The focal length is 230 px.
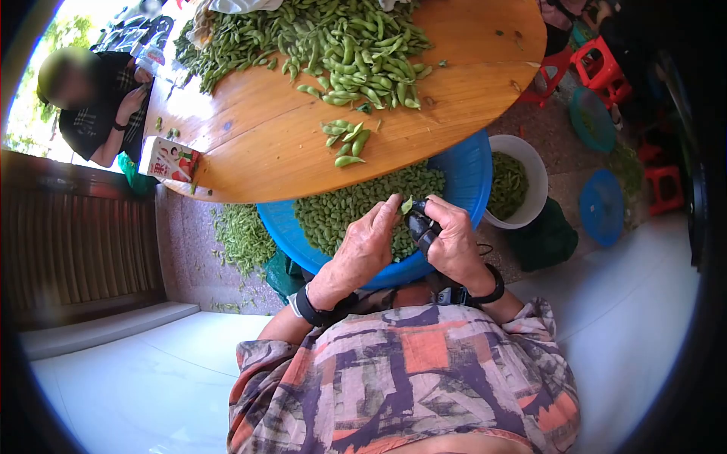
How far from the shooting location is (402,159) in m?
0.290

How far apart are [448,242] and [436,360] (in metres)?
0.142

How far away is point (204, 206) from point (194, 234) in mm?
209

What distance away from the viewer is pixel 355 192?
439 mm

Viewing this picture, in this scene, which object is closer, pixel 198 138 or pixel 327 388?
pixel 327 388

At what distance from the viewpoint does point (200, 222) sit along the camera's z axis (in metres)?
1.256

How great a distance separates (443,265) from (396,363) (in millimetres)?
128

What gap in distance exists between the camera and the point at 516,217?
72.7 centimetres

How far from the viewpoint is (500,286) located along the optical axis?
263 millimetres

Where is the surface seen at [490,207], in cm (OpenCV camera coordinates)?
(55.4, -2.8, 80.5)

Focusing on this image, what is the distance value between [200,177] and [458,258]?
0.428m

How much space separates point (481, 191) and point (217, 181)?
1.424ft

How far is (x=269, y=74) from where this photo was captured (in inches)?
13.10

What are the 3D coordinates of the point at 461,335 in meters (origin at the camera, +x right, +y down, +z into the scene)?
(0.131, 0.145, 0.228)

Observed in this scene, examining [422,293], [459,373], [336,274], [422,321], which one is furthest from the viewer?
[422,293]

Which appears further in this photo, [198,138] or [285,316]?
[198,138]

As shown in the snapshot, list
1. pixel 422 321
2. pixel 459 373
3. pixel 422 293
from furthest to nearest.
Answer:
pixel 422 293
pixel 422 321
pixel 459 373

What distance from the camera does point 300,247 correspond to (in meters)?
0.404

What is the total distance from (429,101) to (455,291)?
0.277 m

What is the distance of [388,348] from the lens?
24.1 centimetres

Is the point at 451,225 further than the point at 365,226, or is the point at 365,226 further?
the point at 365,226

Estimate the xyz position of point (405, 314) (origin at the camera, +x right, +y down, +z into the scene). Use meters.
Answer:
(0.071, 0.132, 0.280)

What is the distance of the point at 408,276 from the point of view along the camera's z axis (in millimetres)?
359
